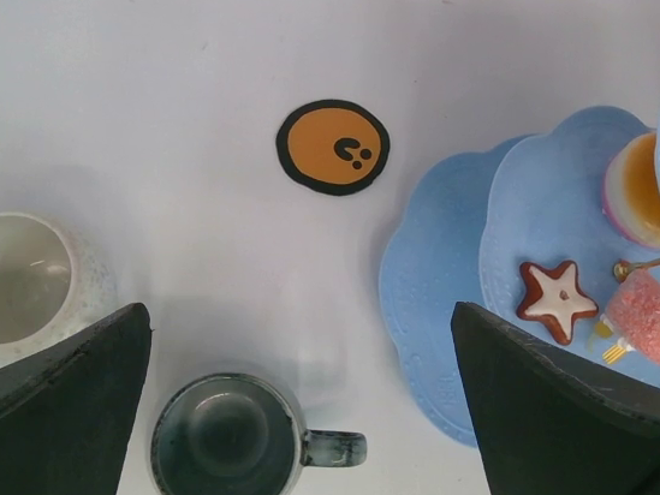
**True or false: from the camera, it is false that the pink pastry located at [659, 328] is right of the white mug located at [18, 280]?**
false

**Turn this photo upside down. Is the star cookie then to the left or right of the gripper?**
left

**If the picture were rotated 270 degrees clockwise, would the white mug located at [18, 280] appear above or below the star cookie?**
below

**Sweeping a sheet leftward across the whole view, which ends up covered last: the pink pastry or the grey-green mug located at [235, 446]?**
the grey-green mug

